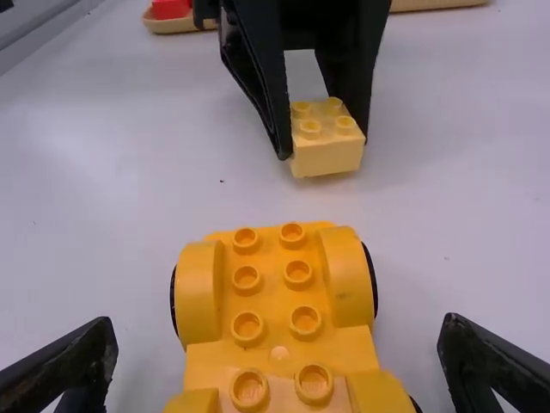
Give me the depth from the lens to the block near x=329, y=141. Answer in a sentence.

From the lens, the block near x=329, y=141 is about 15.1 cm away.

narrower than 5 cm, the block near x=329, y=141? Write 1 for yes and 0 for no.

1

